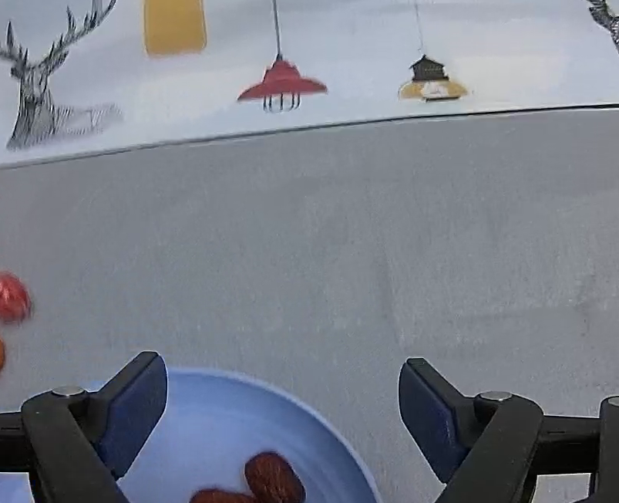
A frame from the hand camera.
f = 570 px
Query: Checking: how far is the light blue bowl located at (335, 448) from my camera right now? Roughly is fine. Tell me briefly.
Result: About 25 centimetres.
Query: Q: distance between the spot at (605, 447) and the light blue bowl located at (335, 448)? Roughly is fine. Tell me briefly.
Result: My estimate is 19 centimetres.
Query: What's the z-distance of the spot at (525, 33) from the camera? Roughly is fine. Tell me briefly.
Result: Roughly 52 centimetres from the viewpoint.
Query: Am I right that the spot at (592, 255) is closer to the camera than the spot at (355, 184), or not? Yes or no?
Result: yes
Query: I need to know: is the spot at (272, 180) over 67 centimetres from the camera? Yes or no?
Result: no
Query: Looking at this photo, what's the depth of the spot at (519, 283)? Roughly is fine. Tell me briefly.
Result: 33 centimetres or so.
